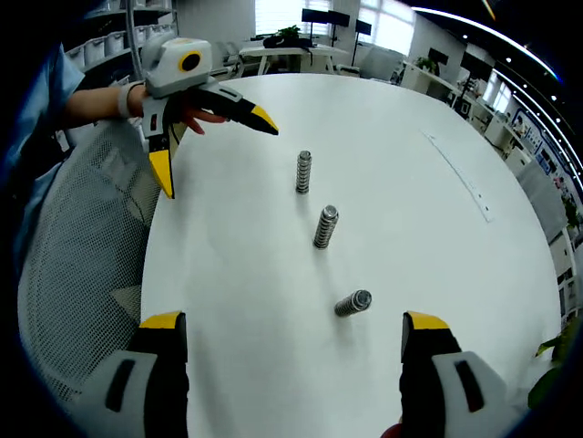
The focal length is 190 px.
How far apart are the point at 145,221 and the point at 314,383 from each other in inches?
12.62

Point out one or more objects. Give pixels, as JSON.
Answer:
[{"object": "mesh chair", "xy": [74, 274]}]

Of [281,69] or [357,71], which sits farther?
[281,69]

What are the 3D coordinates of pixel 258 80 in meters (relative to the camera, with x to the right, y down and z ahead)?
(-0.129, -0.506, 0.524)

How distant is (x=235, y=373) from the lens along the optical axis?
0.435 feet

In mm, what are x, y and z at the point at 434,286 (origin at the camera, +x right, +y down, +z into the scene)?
(170, 74, 180)

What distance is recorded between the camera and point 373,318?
16.5 centimetres

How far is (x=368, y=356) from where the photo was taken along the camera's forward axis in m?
0.14

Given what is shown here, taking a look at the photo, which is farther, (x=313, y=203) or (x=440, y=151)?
(x=440, y=151)

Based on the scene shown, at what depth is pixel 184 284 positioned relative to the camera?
0.18 metres

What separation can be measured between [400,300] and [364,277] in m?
0.05

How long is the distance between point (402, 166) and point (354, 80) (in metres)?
0.56

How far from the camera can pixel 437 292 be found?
175 mm

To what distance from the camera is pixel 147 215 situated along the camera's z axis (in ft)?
0.81

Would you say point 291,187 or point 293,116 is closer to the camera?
point 291,187

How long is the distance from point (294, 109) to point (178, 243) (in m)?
0.36

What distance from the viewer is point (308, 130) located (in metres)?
0.33

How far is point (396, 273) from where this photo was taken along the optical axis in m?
0.19
